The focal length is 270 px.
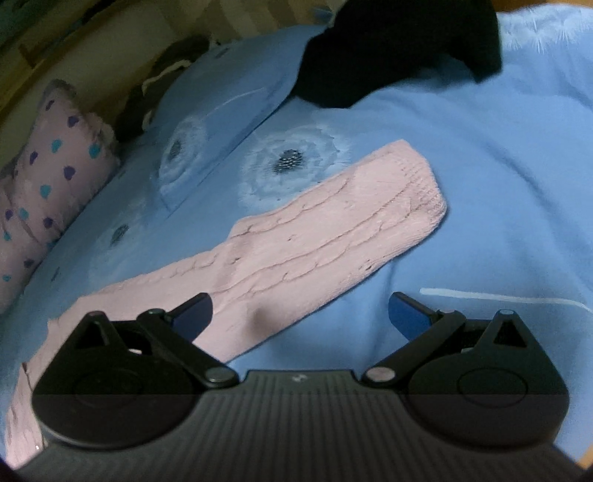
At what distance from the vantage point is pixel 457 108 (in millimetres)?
186

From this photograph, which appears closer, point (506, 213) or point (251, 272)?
point (506, 213)

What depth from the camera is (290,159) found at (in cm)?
29.3

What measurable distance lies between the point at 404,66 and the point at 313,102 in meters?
0.143

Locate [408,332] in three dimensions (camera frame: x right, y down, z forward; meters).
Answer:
(0.046, 0.044, 0.106)

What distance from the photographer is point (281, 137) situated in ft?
1.075

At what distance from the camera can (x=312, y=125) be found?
313 millimetres

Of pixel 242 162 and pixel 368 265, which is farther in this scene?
pixel 242 162

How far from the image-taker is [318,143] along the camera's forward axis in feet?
0.944

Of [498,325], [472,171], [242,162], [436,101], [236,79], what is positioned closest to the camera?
[498,325]

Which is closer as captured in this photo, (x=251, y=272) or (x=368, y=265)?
(x=368, y=265)

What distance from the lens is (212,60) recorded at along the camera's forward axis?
60.2 cm

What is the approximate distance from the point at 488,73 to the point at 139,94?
1.184 m

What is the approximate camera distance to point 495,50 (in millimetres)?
177

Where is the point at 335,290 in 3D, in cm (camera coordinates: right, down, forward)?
(2.2, 3.7, 16.6)

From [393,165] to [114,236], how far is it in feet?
1.433

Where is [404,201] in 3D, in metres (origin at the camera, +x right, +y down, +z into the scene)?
(0.069, -0.019, 0.173)

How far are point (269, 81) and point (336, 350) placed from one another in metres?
0.377

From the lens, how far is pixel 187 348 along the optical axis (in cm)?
6.7

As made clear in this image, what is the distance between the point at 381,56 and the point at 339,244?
0.217 meters

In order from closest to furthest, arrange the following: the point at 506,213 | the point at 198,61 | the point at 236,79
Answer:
the point at 506,213, the point at 236,79, the point at 198,61

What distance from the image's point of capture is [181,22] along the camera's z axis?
2.970 feet

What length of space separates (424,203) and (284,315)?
0.114 meters
